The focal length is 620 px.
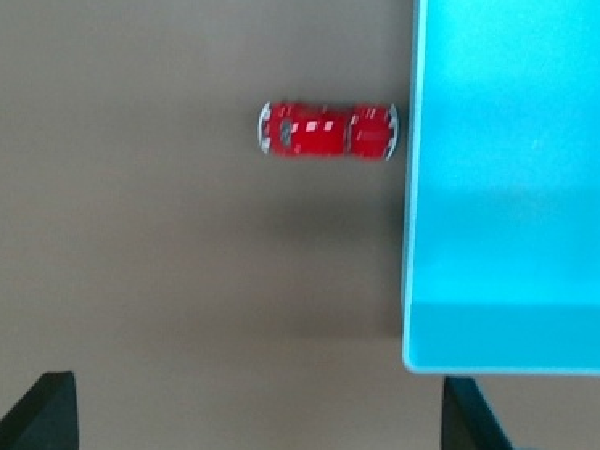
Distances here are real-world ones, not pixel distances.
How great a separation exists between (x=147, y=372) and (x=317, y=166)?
26.9 cm

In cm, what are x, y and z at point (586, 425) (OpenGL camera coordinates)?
(28.0, -19.5, -62.2)

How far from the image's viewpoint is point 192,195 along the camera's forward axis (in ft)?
1.844

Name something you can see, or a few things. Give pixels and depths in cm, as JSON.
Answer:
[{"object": "toy", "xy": [327, 130], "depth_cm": 49.9}, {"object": "box", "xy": [544, 147], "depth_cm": 52.8}]

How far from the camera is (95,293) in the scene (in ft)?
1.971

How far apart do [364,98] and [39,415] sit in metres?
0.432

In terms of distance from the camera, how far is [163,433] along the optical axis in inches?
25.65

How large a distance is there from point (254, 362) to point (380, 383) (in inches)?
4.85

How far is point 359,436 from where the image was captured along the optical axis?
2.103ft

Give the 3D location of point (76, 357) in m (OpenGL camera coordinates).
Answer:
(-0.219, -0.129, -0.626)

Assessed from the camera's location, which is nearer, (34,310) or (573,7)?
(573,7)

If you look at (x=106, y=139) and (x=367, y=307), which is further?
(x=367, y=307)

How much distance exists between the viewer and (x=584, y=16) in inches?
19.24

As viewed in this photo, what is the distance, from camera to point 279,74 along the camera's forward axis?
0.521 metres

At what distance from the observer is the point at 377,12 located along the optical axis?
19.64 inches

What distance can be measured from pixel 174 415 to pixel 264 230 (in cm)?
22.0

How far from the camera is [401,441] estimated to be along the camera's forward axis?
640mm

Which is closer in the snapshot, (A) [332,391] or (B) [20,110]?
(B) [20,110]
